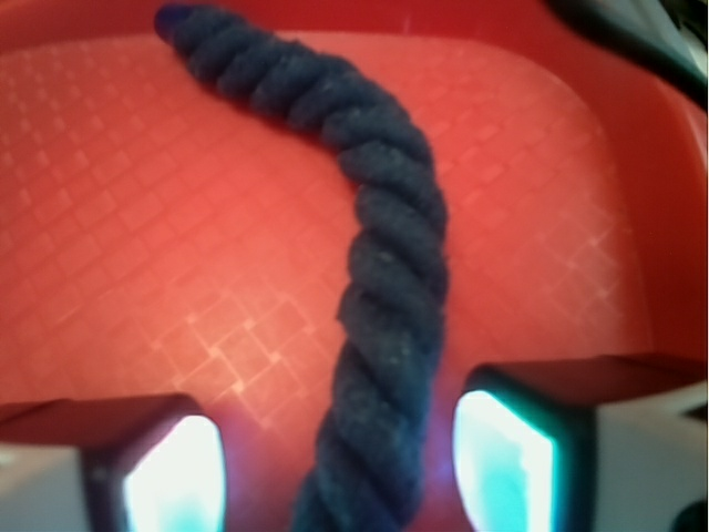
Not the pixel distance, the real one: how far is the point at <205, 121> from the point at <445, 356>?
3.1 in
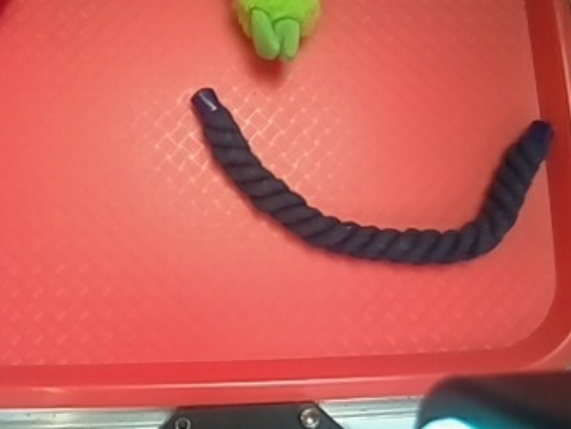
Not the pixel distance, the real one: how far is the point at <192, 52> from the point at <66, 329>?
6.2 in
